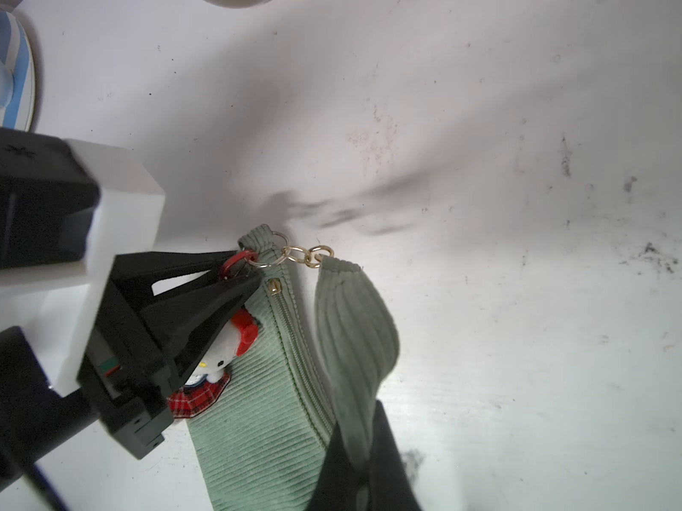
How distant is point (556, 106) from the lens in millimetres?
157

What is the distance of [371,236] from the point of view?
0.21 meters

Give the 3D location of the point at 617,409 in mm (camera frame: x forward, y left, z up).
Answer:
(149, -153, -80)

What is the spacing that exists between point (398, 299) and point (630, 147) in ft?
0.50

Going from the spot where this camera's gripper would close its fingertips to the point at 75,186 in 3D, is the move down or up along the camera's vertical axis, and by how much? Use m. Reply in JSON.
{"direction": "up", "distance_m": 0.069}

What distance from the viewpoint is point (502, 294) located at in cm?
17.2

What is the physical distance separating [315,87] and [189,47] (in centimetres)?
15.3

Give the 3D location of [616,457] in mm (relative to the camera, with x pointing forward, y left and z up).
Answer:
(150, -153, -105)

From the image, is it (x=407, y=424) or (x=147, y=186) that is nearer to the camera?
(x=147, y=186)

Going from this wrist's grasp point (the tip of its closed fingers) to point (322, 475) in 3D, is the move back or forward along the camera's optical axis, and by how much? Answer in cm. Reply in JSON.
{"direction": "back", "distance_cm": 2.9}

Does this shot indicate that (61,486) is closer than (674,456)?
No

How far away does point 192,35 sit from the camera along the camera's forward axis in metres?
0.28

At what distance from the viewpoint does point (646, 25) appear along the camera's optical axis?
138 millimetres

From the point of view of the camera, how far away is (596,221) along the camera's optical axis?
0.493 ft

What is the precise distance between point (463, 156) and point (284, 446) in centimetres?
23.4

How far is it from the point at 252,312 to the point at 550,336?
0.20 m

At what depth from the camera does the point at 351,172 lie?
214mm

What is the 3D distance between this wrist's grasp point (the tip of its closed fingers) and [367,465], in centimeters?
2.8

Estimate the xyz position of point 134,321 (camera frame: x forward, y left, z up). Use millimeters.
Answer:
(146, 99, -30)

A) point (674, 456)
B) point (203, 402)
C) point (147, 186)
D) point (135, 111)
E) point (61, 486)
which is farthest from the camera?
point (61, 486)

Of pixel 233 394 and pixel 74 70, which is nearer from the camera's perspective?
pixel 233 394

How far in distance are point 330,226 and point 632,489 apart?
0.756 feet

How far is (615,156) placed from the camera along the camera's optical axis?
0.478 ft

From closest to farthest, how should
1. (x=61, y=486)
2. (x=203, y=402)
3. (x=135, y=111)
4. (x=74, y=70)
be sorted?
1. (x=203, y=402)
2. (x=135, y=111)
3. (x=74, y=70)
4. (x=61, y=486)

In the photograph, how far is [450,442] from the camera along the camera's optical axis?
189 millimetres

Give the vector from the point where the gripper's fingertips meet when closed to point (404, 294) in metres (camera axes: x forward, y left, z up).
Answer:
(0.104, -0.038, 0.024)

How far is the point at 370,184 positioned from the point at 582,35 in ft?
0.47
